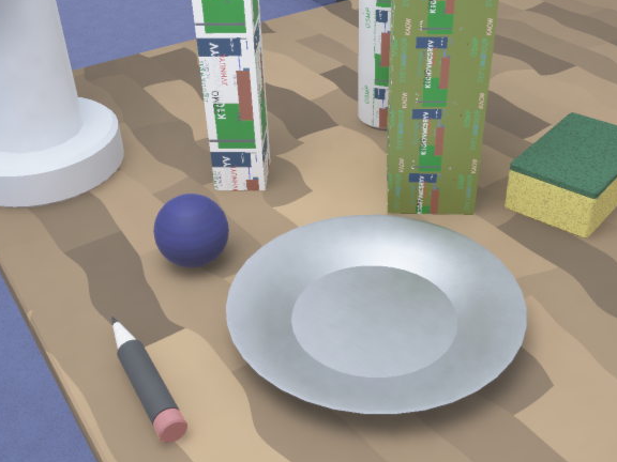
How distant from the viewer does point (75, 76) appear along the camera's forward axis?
787mm

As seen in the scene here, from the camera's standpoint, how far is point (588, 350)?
17.71 inches

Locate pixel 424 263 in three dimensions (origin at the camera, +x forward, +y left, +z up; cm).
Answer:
(50.8, -7.7, -2.2)

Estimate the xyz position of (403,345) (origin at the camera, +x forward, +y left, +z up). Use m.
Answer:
(0.452, -0.056, -0.068)

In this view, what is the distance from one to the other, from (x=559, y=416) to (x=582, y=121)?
0.271 meters

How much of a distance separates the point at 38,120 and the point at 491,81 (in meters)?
0.422

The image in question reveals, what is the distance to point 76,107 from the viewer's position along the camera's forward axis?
0.610 metres

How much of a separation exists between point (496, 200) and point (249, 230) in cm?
18.8

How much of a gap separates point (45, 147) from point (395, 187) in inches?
10.64

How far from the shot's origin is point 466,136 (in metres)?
0.527

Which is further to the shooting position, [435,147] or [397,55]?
[435,147]

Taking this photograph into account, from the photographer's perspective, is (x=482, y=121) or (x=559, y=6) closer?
(x=482, y=121)

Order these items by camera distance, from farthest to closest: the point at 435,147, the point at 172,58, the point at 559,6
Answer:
1. the point at 559,6
2. the point at 172,58
3. the point at 435,147

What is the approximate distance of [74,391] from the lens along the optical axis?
1.431 feet

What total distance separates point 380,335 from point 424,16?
200 millimetres

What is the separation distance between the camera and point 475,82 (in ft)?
1.652

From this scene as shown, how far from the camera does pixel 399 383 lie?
423mm

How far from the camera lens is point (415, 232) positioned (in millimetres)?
524

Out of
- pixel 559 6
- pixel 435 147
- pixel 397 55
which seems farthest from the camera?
pixel 559 6

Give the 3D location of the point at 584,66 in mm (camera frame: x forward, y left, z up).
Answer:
(769, -277, 165)

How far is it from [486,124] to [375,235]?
212 mm

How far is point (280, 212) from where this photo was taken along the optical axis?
1.890 ft
